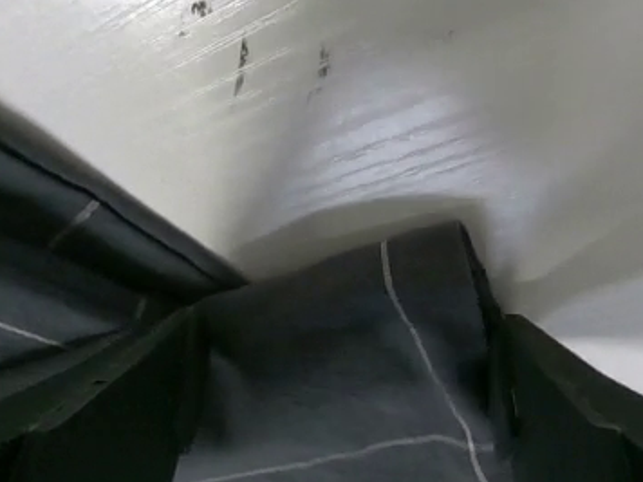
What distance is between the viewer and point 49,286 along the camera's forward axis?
5.76 inches

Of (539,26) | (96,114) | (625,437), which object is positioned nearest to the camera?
(625,437)

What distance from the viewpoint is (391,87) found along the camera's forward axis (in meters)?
0.12

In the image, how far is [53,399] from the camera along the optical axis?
9.8cm

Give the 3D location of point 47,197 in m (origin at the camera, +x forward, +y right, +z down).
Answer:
(0.145, -0.054, -0.009)

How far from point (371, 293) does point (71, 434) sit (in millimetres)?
61

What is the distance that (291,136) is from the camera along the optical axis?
0.419 ft

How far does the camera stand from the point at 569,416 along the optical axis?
0.297 feet

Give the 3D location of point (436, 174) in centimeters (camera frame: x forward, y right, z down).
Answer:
(12.5, 2.0, -1.2)

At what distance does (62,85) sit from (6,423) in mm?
67

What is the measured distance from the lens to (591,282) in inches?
5.26

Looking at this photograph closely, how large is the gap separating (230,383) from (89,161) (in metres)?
0.05

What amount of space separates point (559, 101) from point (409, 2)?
28mm

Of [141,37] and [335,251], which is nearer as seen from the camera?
[141,37]

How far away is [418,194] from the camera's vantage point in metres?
0.13

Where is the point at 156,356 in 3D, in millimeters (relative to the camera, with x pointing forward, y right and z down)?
(126, -29, 20)

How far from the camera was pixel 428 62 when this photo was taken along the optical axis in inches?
4.34

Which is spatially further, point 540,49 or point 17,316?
point 17,316

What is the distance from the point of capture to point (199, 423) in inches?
6.20

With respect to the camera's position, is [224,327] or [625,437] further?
[224,327]

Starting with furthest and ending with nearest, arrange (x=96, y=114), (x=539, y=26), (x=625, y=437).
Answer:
1. (x=96, y=114)
2. (x=539, y=26)
3. (x=625, y=437)

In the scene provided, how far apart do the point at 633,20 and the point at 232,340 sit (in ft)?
0.32
